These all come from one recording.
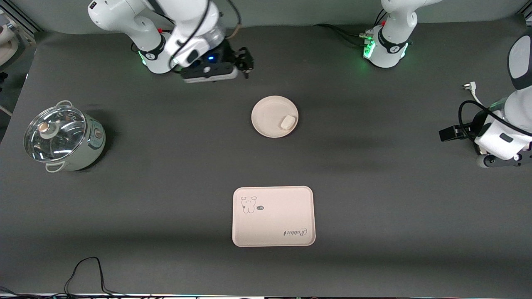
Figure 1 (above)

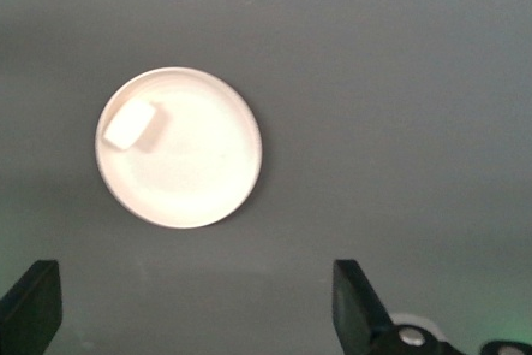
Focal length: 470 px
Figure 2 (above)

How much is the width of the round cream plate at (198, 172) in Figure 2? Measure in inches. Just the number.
7.9
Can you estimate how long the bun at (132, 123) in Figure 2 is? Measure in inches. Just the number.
2.6
